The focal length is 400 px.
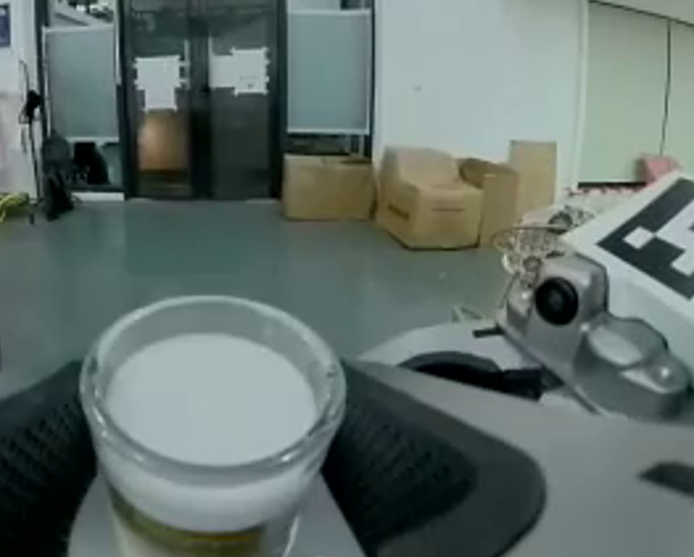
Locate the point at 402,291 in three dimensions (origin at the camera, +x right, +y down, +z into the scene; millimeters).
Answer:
(344, 84, 2622)

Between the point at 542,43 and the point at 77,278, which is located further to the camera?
the point at 542,43

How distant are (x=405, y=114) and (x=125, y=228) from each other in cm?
286.4

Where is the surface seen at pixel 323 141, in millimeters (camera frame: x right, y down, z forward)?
(-201, -1413, 4033)

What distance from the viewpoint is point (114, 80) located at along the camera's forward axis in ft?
10.35

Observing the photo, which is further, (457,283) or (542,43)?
(542,43)

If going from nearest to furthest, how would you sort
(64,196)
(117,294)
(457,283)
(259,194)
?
1. (117,294)
2. (457,283)
3. (64,196)
4. (259,194)

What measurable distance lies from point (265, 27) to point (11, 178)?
3085 millimetres

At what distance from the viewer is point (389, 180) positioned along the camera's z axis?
347.1cm

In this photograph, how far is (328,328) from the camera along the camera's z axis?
7.133 ft

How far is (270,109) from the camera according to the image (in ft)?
12.21

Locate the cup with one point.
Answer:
[212,431]

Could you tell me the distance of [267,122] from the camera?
3774 millimetres

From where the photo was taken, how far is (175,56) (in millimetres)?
3244

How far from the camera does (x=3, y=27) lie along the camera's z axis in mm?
2335

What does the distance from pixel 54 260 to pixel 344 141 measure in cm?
303.8

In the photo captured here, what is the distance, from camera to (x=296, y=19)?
3.40m

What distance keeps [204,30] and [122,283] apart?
2.67m
